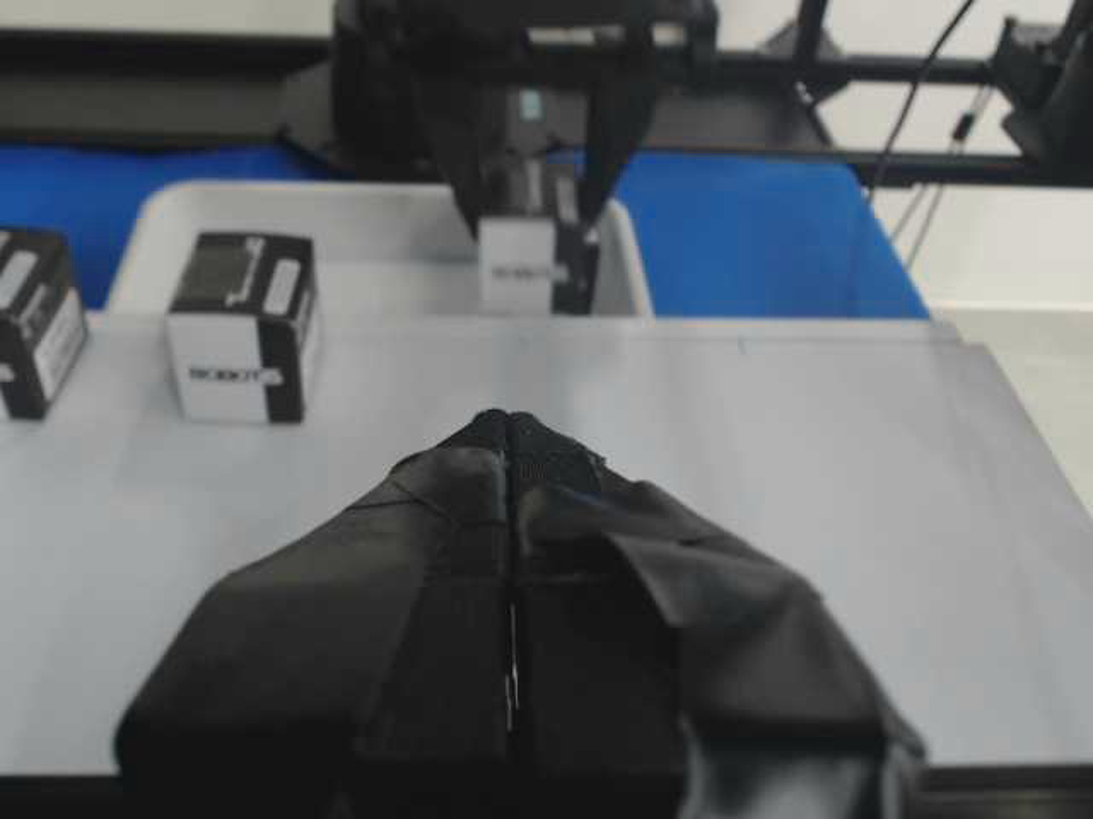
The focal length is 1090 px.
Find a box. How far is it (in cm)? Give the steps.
Position in the image: (245, 314)
Edges: (243, 234), (243, 420)
Size in the image = 420 - 234 = 186 px
Physical size ≈ 7.4 cm
Depth = focal length · physical size / size in the image = 1090 · 7.4 / 186 = 43.4 cm
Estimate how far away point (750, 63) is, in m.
0.85
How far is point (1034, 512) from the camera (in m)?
0.42
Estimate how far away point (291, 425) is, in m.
0.43
